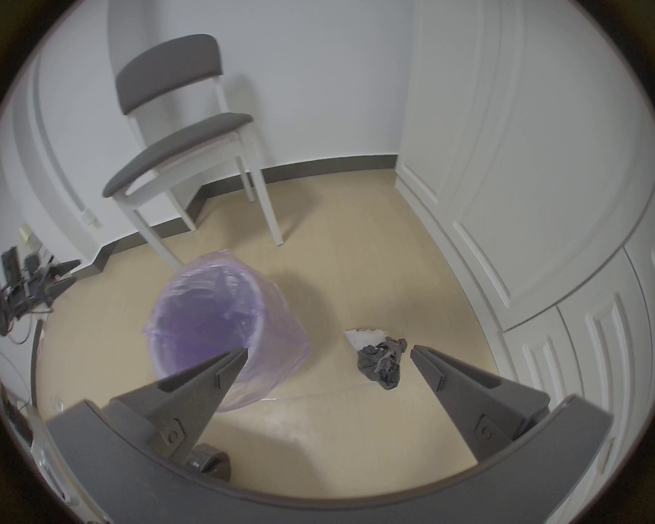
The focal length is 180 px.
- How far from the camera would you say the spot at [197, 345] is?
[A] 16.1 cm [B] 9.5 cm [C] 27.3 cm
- [C] 27.3 cm
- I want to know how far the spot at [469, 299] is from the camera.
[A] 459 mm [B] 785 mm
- [A] 459 mm
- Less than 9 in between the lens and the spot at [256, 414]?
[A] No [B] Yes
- [A] No
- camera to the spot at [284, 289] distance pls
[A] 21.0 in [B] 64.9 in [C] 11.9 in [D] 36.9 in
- [A] 21.0 in
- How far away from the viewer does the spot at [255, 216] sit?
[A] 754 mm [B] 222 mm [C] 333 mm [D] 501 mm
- [A] 754 mm
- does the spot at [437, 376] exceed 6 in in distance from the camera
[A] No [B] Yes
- [A] No
